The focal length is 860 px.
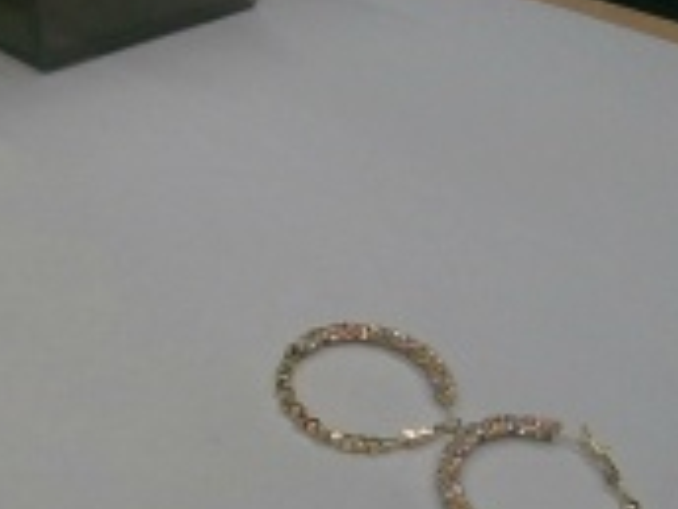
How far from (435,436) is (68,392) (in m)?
0.088

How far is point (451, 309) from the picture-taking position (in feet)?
0.811

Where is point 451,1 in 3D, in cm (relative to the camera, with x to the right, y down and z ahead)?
(5.6, -13.3, 47.6)

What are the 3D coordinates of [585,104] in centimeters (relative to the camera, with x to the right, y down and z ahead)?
(9.9, -6.1, 37.8)

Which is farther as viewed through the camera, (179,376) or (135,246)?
(135,246)

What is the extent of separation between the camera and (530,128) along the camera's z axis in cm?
35.3

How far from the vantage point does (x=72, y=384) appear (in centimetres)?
20.1

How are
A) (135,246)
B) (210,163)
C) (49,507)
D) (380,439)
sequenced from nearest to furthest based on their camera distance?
(49,507) → (380,439) → (135,246) → (210,163)

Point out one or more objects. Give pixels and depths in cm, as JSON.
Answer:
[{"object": "earrings", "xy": [443, 420], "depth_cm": 20.9}]

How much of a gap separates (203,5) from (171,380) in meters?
0.255

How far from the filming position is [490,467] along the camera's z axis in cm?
19.8

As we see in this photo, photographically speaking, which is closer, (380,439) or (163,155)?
(380,439)

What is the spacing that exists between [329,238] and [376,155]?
62 mm

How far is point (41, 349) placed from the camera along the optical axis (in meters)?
0.210

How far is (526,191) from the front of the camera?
310 mm

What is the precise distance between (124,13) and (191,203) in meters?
0.140

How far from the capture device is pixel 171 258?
251mm

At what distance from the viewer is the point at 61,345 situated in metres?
0.213
